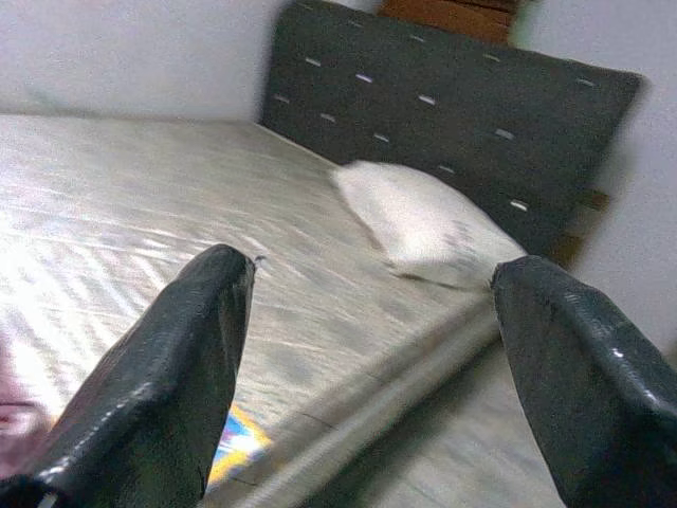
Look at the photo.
In three-dimensional space, how far apart are the point at (30, 374) and the point at (29, 296)? Report lengths in inches. Use a full sentence.
Going straight from the point at (30, 374) to the point at (29, 296) covers 6.3 inches.

In three-dimensional space, how far apart are the point at (187, 300) and the point at (514, 290)? Report lengths in inches. Use a full sentence.
Going straight from the point at (187, 300) to the point at (514, 290) covers 2.6 inches.

In three-dimensional space, how far apart are the point at (365, 348) and the point at (119, 206)? Report lengths in inches. Use a full sentence.
Going straight from the point at (365, 348) to the point at (119, 206) covers 24.4 inches.

Say which is nearer to the lens: the point at (514, 290) or the point at (29, 296). Use a full sentence.
Measured from the camera, the closer of the point at (514, 290) and the point at (29, 296) is the point at (514, 290).

I'd like to know how much farther the point at (119, 206) is than the point at (187, 300) from where the camera is. Report lengths in inches. Use a full sentence.
Along the depth axis, the point at (119, 206) lies beyond the point at (187, 300) by 34.2 inches.

